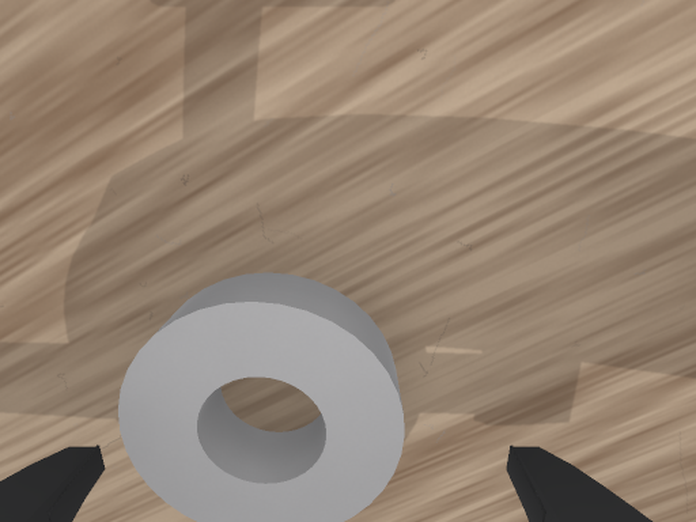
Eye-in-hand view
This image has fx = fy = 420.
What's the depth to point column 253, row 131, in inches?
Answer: 3.9 in
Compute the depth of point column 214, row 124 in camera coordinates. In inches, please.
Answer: 3.9 in
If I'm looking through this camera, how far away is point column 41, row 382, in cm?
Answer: 12.2 cm
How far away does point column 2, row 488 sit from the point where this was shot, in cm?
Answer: 9.3 cm
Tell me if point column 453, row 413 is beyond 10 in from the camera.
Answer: no
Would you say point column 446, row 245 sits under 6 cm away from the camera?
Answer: no
